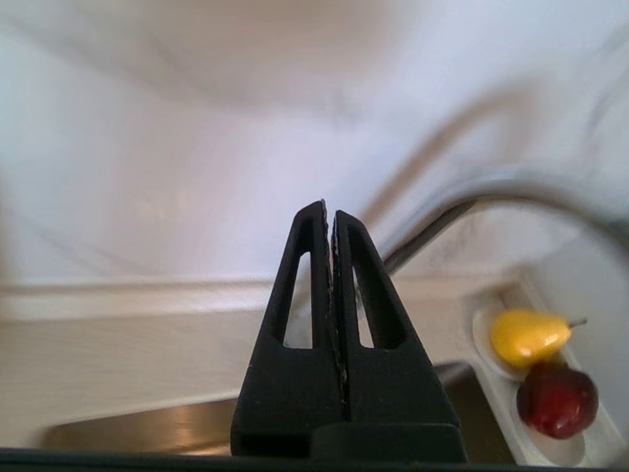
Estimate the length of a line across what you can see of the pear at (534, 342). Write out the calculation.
Physical span ~ 6.9 cm
Opposite edges: (530, 366), (540, 313)
Apparent span = sqrt((540 - 530)**2 + (366 - 313)**2) = 54 px
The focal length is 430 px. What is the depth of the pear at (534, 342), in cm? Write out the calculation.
Depth = focal length * physical span / apparent span = 430 * 6.9 / 54 = 54.9 cm
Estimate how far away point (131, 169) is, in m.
0.28
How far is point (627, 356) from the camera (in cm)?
52.5
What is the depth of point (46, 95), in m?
0.22
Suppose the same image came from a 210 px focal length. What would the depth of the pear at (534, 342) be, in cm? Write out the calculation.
Depth = focal length * physical span / apparent span = 210 * 6.9 / 54 = 26.8 cm
